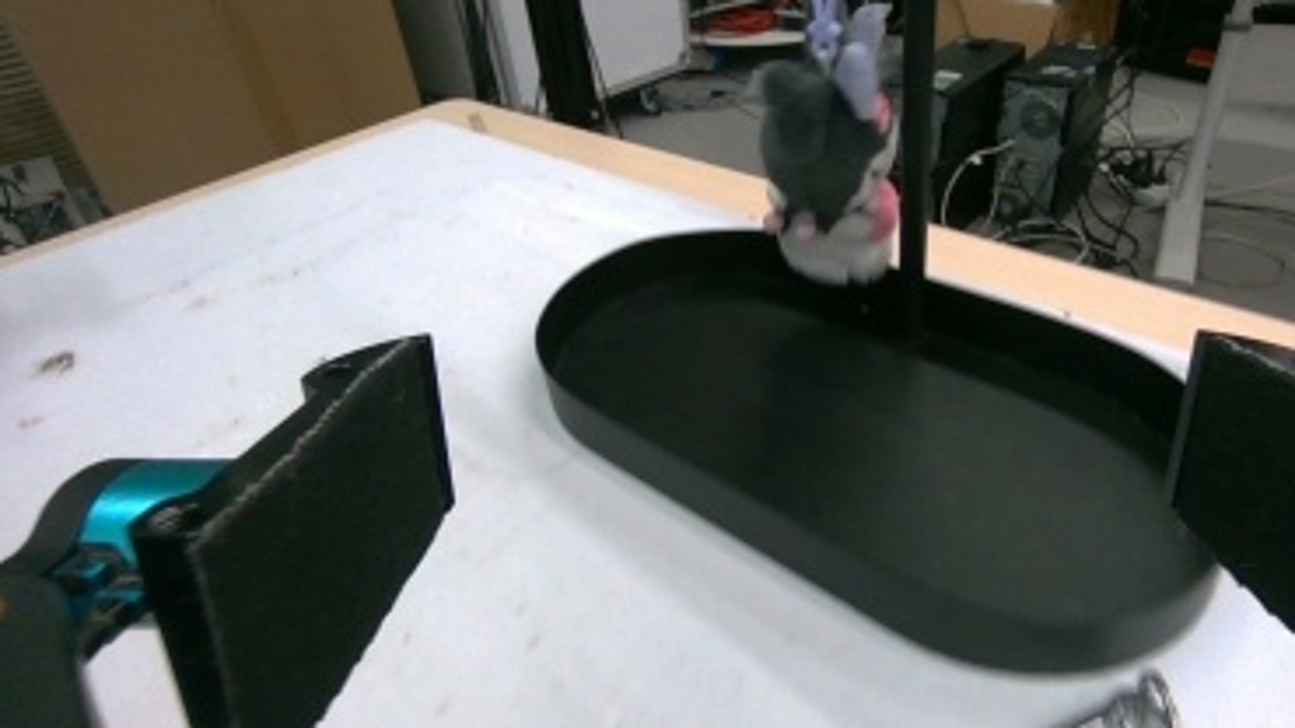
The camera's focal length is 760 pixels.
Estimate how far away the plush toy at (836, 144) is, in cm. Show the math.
Actual size ~ 5.4 cm
Opposite edges: (760, 149), (893, 142)
Apparent size = sqrt((893 - 760)**2 + (149 - 142)**2) = 133 px
Depth = focal length * actual size / apparent size = 760 * 5.4 / 133 = 30.9 cm
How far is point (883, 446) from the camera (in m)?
0.313
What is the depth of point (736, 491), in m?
0.263
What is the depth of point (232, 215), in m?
0.565
